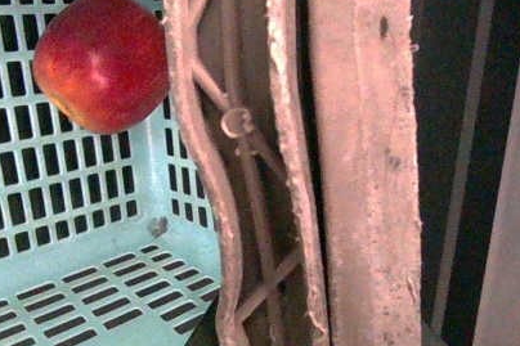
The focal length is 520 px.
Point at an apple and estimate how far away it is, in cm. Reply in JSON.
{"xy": [98, 67], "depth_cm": 26.1}
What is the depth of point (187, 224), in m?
0.378
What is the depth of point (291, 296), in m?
0.071
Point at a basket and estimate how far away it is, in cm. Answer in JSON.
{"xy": [32, 270], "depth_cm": 33.6}
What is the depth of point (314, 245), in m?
0.067
